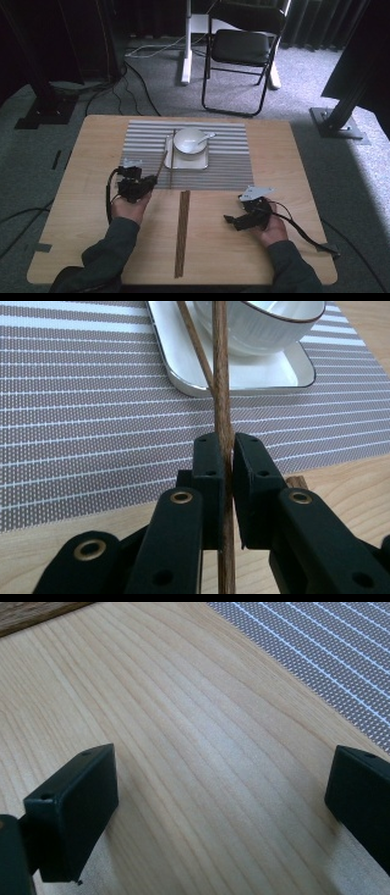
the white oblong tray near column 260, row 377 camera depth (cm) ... 25
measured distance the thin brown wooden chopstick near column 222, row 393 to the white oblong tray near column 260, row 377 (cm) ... 15
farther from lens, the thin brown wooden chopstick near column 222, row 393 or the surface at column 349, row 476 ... surface at column 349, row 476
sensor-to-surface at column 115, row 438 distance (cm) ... 18
